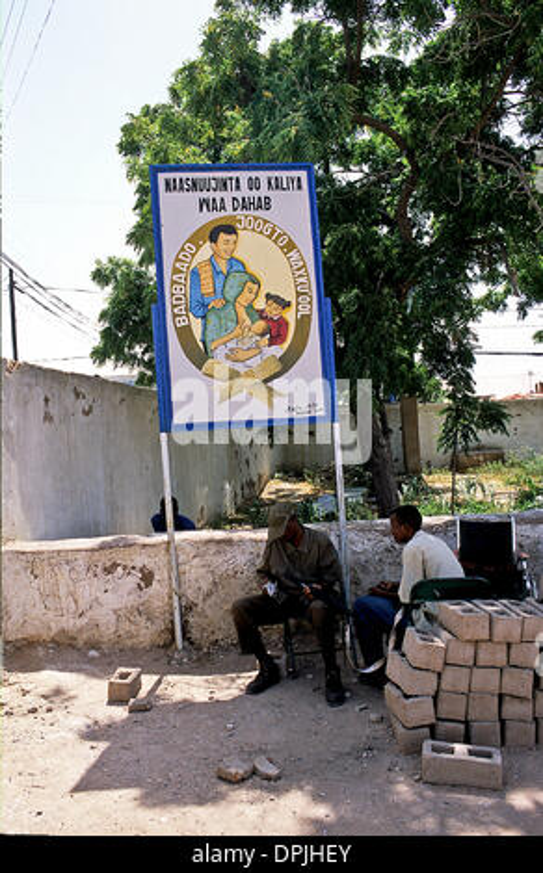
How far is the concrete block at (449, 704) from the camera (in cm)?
376.0
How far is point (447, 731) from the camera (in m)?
3.74
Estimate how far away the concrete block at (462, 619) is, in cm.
371.9
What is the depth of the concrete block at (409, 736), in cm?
371.3
